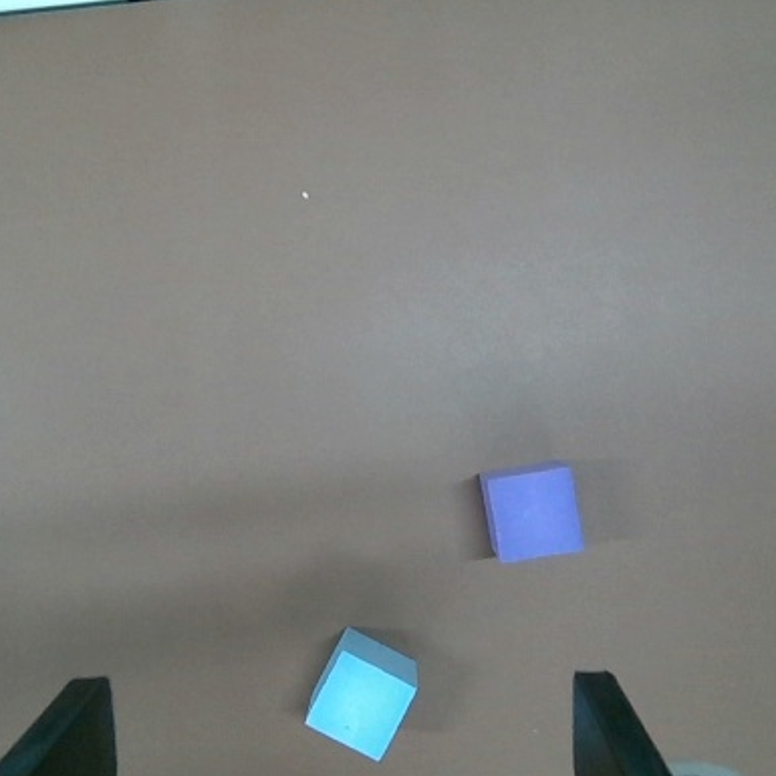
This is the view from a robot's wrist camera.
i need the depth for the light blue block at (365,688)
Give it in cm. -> The camera is 55 centimetres from the light blue block at (365,688).
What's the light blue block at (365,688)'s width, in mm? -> Around 64 millimetres, I'd say.
